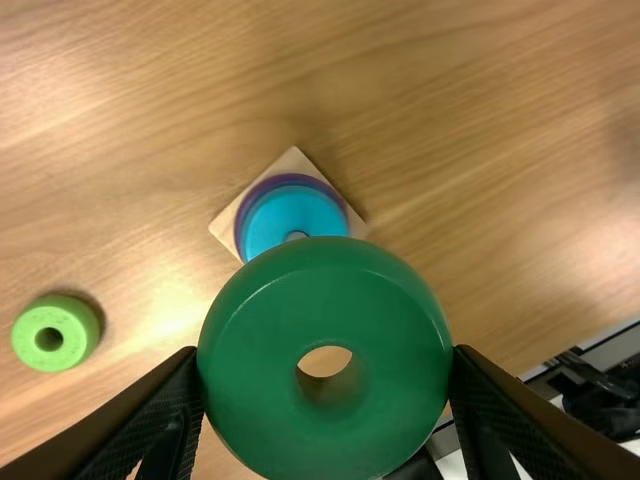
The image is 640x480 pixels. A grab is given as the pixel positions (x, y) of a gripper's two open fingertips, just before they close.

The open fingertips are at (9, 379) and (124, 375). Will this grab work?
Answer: No

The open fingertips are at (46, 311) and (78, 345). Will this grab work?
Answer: No

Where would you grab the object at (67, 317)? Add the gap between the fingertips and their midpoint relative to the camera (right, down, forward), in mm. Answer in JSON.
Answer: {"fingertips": [[22, 289], [100, 365]], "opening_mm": 75, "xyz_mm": [-187, 65, 277]}

